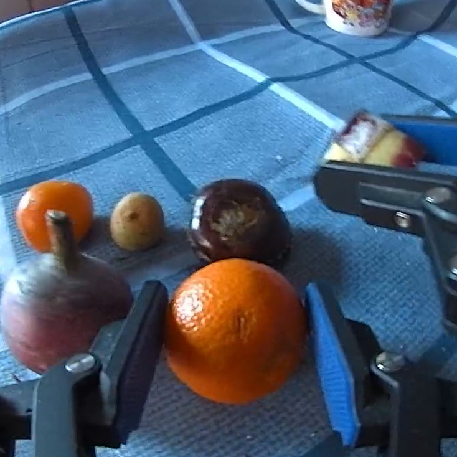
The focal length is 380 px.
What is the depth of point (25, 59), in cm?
29.0
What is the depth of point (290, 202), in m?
0.194
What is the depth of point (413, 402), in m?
0.062
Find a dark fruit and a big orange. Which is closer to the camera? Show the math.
Dark fruit: pixel (238, 220), depth ~ 15.2 cm
Big orange: pixel (234, 327), depth ~ 9.8 cm
Comparison: 9.8 < 15.2
Answer: big orange
